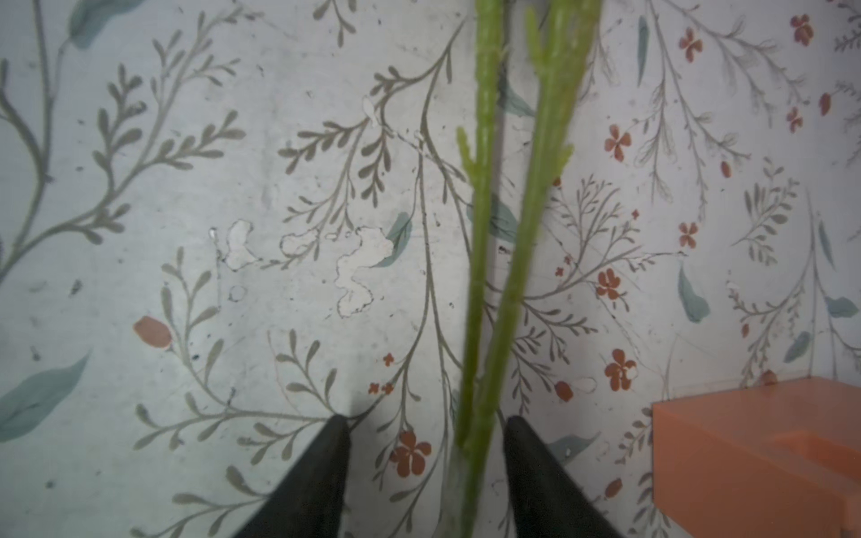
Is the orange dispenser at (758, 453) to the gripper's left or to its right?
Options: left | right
right
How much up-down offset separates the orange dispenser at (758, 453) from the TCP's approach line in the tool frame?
down by 1.1cm
